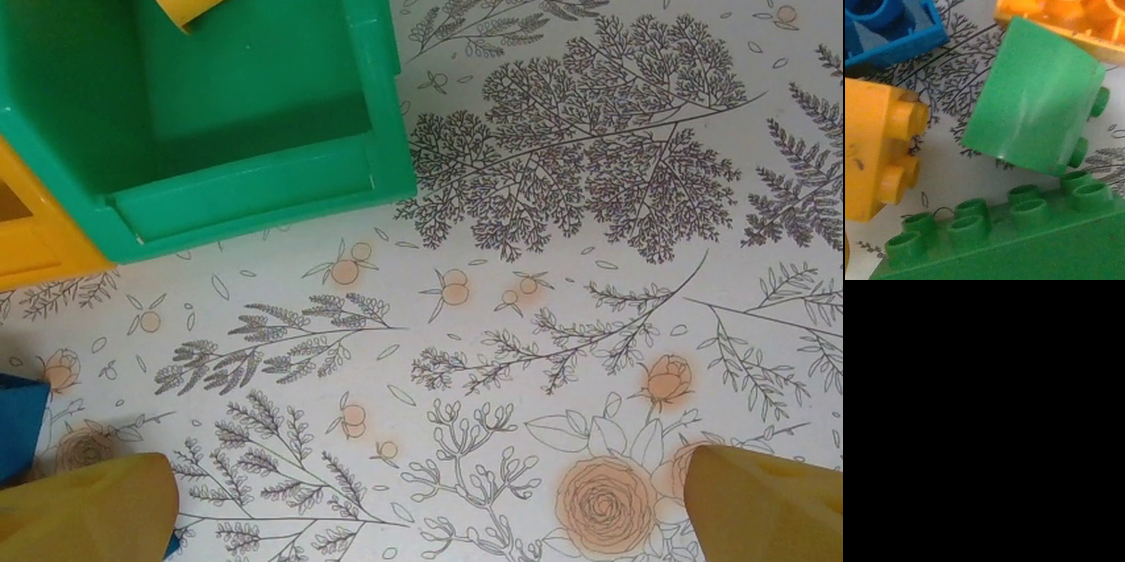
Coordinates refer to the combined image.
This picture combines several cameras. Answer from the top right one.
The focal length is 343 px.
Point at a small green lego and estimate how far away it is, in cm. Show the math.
Pixel: (1034, 96)
Edge pixels: (1015, 165), (1067, 40)
Span in the image = √((1067 - 1015)² + (165 - 40)²) = 135 px
Physical span ≈ 3.1 cm
Distance from the camera = focal length · physical span / span in the image = 343 · 3.1 / 135 = 7.9 cm
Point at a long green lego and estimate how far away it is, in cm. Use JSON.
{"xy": [1007, 263], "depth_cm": 7.7}
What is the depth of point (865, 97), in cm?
7.6
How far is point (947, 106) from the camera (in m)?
0.108
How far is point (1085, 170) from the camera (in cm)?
9.9
